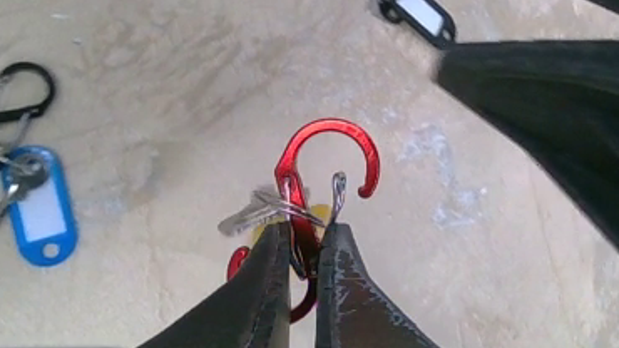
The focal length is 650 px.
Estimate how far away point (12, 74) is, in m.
0.265
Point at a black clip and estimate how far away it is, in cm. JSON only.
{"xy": [24, 114], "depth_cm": 26.0}
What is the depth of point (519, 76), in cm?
13.4
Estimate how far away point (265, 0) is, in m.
0.317
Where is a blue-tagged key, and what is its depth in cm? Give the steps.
Position in the image: (42, 211)
Endpoints: (17, 149), (44, 266)
Size in pixels = sqrt((44 - 17)^2 + (266 - 149)^2) = 120 px
Physical size ≈ 4.8 cm
Distance from the camera = focal length * physical size / size in pixels = 650 * 4.8 / 120 = 26.0 cm
